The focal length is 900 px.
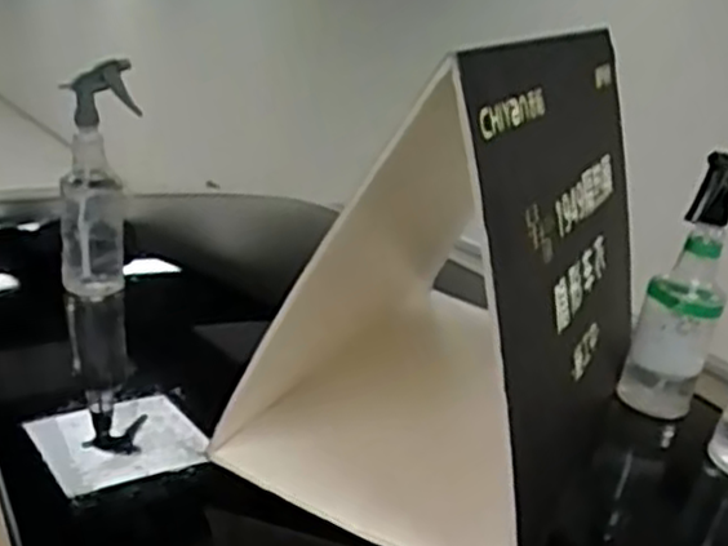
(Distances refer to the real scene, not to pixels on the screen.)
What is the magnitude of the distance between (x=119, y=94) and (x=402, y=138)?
0.621 metres

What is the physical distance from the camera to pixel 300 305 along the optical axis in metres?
0.764

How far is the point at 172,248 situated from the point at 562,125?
1189mm

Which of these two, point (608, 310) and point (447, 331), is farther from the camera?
point (447, 331)

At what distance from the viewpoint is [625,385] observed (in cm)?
117.7

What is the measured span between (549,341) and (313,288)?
0.234m

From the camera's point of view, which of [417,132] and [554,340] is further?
[554,340]

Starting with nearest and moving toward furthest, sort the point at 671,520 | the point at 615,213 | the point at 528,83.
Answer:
the point at 528,83, the point at 671,520, the point at 615,213

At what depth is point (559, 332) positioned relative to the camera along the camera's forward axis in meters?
0.861

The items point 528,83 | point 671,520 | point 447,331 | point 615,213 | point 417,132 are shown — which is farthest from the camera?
point 447,331

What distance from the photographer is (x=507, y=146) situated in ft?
2.448

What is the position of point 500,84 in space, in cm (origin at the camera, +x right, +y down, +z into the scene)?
(10.7, -14.9, 72.2)

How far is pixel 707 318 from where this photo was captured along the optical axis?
3.551 feet

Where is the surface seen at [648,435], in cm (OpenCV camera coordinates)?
(36.5, 20.9, 116.9)

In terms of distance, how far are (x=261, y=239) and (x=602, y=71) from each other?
102.2cm

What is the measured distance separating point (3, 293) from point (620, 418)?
1.418m

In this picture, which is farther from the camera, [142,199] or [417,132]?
[142,199]

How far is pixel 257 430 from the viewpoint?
2.909 ft

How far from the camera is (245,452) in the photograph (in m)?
0.850

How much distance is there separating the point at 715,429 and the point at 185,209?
1142 mm

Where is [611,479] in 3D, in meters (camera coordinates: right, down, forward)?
(0.314, 0.263, 1.152)

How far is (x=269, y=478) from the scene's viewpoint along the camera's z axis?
83.1 centimetres

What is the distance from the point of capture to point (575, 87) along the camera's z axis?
98.4 centimetres
